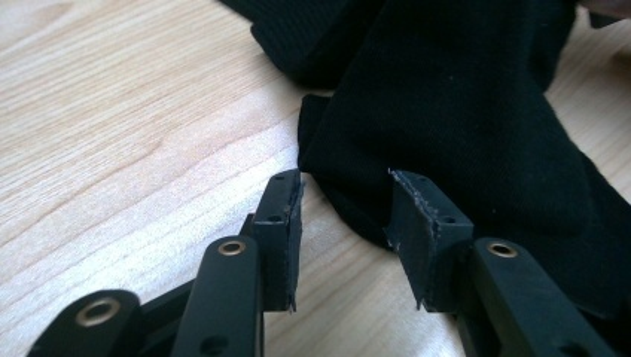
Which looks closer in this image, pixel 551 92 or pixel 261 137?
pixel 261 137

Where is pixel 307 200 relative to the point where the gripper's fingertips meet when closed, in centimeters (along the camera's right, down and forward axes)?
(-1.3, 0.0, -0.3)

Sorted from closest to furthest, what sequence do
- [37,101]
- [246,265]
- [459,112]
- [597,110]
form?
1. [246,265]
2. [459,112]
3. [37,101]
4. [597,110]

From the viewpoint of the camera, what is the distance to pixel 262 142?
0.416 feet

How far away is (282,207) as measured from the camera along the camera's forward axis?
0.08 metres

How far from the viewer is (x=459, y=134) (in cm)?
9.4

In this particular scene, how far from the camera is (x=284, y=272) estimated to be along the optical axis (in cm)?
7.3

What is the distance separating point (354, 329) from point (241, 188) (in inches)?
2.40

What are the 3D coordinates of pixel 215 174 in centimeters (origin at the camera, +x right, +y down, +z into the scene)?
(-3.7, -0.2, 11.9)

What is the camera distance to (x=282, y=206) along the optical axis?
0.08 metres

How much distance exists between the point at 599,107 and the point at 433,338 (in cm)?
13.4

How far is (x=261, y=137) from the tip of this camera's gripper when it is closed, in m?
0.04

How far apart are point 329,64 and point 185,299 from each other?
103 mm

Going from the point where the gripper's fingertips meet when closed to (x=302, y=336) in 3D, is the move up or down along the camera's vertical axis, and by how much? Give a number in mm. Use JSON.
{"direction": "down", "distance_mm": 41}

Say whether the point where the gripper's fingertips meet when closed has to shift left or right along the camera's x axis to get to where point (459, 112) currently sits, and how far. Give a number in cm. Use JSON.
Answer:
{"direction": "right", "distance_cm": 3.3}

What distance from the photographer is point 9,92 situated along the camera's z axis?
0.420 feet

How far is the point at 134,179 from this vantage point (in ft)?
0.38

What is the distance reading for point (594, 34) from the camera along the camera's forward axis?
0.562 feet

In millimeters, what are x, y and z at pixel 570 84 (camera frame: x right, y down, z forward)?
(122, -46, 154)

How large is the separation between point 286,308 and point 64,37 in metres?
0.16

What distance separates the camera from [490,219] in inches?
3.69

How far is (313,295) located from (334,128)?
0.05 m

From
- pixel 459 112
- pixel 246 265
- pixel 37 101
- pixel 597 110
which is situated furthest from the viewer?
pixel 597 110

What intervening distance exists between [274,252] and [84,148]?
3.75 inches

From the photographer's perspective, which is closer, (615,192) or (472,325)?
(472,325)

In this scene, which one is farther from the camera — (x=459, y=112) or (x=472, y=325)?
(x=459, y=112)

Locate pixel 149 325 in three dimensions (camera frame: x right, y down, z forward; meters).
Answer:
(-0.032, 0.028, 0.061)
